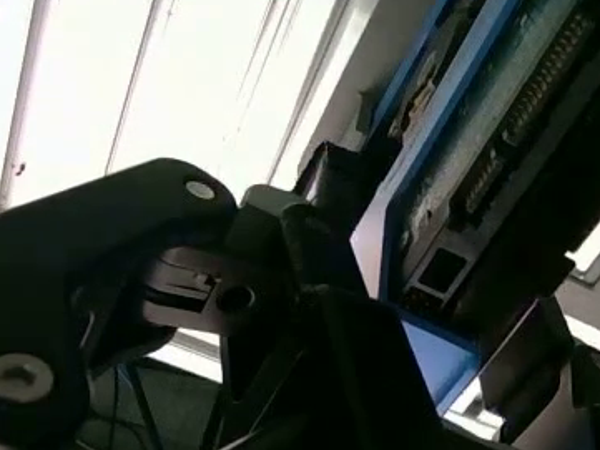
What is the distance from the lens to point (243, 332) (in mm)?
106

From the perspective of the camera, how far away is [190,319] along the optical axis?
10.2cm

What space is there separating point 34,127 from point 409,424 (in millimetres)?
251

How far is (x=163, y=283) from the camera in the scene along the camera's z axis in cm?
10.1

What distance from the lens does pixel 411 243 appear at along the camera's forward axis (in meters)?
0.116

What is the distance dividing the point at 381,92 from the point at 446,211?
0.149 meters

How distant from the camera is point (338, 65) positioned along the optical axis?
9.98 inches

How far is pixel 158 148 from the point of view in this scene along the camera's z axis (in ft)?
0.927

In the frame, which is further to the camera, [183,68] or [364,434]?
[183,68]

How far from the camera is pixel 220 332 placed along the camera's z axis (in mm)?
105

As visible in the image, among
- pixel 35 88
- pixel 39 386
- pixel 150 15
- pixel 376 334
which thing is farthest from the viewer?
pixel 35 88

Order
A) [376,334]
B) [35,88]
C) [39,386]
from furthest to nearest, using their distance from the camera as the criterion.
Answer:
[35,88]
[376,334]
[39,386]

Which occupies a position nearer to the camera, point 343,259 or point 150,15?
point 343,259

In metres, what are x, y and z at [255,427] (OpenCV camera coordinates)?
(-0.006, 0.028, 0.092)

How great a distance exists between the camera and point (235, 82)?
264 mm

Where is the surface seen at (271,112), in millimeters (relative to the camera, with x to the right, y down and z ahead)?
(-11, -44, 267)

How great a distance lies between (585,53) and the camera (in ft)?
0.304

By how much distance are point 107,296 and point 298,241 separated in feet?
0.105

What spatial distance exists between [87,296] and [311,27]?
7.40 inches

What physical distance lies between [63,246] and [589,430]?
0.247 feet

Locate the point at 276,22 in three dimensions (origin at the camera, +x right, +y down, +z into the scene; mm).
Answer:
(-8, -75, 251)

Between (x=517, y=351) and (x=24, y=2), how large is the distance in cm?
22.6
